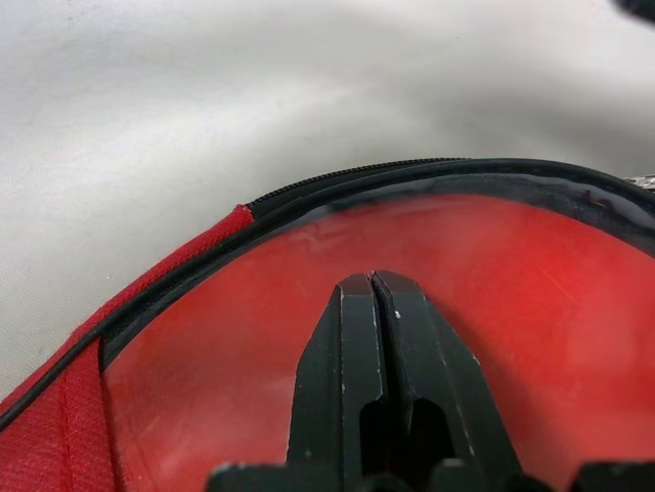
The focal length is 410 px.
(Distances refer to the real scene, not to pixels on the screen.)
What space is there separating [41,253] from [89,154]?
48 mm

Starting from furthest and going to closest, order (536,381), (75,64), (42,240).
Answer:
(75,64) → (42,240) → (536,381)

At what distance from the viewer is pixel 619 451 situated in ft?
0.277

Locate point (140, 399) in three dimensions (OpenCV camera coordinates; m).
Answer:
(-0.042, 0.036, 0.093)

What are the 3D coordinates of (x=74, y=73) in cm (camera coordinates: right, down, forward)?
(-12.0, -8.4, 19.3)

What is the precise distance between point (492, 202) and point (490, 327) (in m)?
0.042

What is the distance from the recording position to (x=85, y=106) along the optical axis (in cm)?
18.1

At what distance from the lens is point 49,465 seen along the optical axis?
0.278ft

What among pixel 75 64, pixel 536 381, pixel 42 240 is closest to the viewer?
pixel 536 381

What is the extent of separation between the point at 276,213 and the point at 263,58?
11.9 centimetres

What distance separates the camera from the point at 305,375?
0.221ft

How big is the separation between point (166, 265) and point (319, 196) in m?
0.048

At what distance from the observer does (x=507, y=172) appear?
0.125m

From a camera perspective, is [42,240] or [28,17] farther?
[28,17]

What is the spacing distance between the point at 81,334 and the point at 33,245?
2.37 inches

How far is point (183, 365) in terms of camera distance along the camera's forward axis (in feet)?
0.328

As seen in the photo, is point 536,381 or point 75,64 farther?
point 75,64

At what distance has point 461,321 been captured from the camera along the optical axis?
10.4cm

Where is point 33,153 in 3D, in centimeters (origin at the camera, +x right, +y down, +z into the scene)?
(-11.9, -3.8, 16.5)

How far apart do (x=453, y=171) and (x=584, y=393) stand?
69 millimetres

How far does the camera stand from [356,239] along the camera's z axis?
0.121m

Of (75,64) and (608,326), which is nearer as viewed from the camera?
(608,326)

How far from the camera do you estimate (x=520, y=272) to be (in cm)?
11.3
